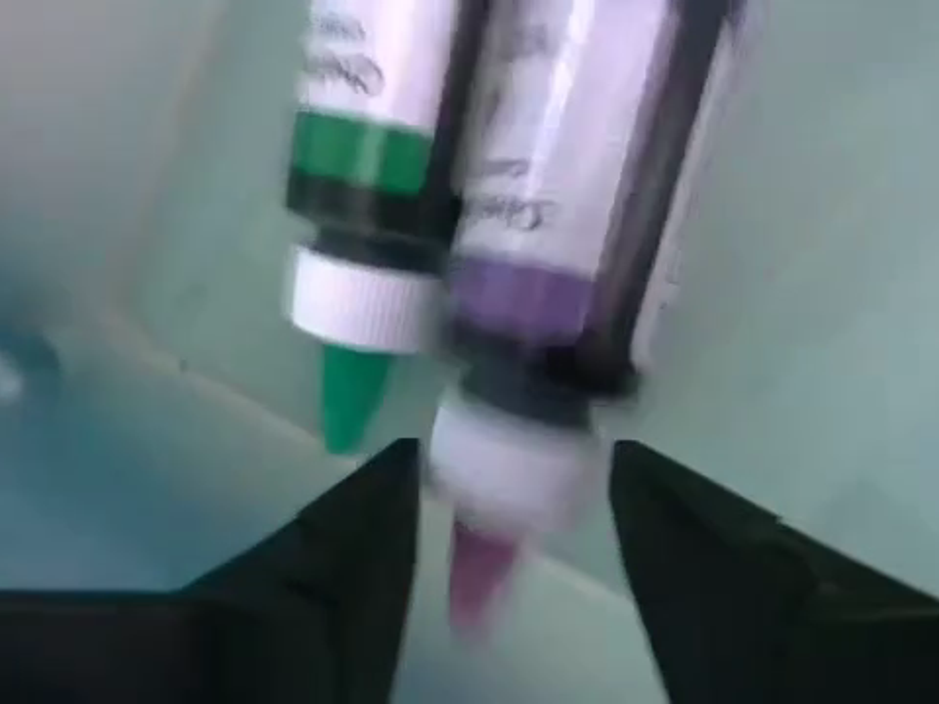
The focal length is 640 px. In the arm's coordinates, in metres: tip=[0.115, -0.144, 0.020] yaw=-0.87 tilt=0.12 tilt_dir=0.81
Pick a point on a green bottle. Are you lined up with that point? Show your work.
Green bottle: pixel (392, 47)
Spot straight below the gripper: (514, 468)
Gap right in the picture: about -0.018 m
Gap up in the picture: about 0.067 m
Picture right, in the arm's axes = (cos(yaw), sin(yaw)) = (cos(-0.87), sin(-0.87)) = (0.645, -0.764)
Picture up, in the arm's axes = (-sin(yaw), cos(yaw)) = (0.764, 0.645)
Move = gap right * picture right + gap up * picture up = -0.018 * (0.645, -0.764) + 0.067 * (0.764, 0.645) = (0.040, 0.057) m
Target = tip + move = (0.115, -0.144) + (0.040, 0.057) = (0.155, -0.087) m
Length of the move = sqrt(0.040^2 + 0.057^2) = 0.070 m
Lined up (within 0.02 m)? 0.070 >= 0.02, so no
